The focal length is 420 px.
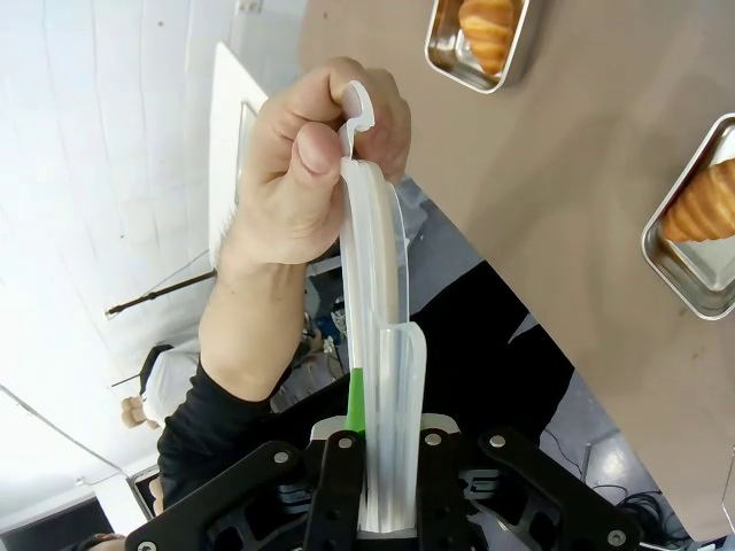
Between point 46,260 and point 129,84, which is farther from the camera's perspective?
point 46,260

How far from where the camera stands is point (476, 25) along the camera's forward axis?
1.353 feet

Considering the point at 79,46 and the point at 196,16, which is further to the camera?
the point at 196,16

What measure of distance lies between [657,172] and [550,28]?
0.668 ft

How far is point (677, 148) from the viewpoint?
332 mm

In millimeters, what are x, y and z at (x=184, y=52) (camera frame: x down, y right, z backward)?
(-856, -702, -1312)

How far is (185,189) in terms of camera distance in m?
1.848

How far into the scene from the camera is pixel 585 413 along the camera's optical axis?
1545 millimetres

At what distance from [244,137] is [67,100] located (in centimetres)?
82.4

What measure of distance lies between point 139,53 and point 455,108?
1.296 metres

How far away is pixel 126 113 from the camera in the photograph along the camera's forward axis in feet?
4.438

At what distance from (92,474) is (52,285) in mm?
3341

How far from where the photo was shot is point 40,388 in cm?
214.1

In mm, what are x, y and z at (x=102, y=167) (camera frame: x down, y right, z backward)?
(-465, -1122, -1461)

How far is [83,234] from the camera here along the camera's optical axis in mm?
1639

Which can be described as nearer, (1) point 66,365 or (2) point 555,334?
(2) point 555,334

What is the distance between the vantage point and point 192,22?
48.64 inches
